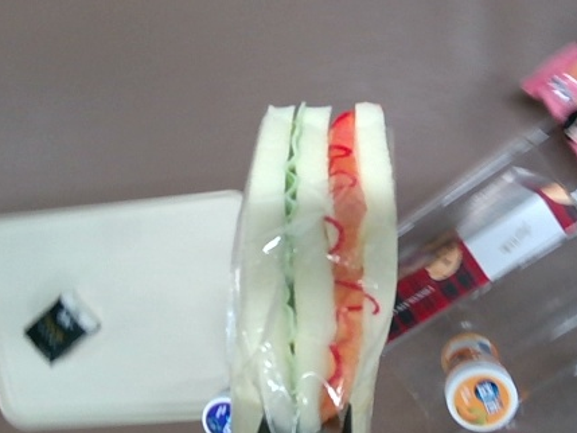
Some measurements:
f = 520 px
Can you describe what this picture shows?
A wrapped sandwich is held up above a brown surface with a cream tray on the left and a red tartan package and a small orange-and-white container on the right.
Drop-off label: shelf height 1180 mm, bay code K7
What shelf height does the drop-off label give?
1180 mm
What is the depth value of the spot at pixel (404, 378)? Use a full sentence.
The image puts the spot at pixel (404, 378) at a depth of 56.7cm.
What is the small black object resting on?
The small black object is resting on the cream tray.
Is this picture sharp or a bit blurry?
The picture is a bit blurry, with soft edges and hard-to-read small print.
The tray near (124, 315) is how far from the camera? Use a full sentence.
The camera depth at the tray near (124, 315) is 63.9cm.
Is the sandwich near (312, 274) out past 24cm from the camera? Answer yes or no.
No
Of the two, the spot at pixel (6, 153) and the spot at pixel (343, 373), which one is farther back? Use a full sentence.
Ranking the spot at pixel (6, 153) and the spot at pixel (343, 373) by depth, the farther comes out as the spot at pixel (6, 153).
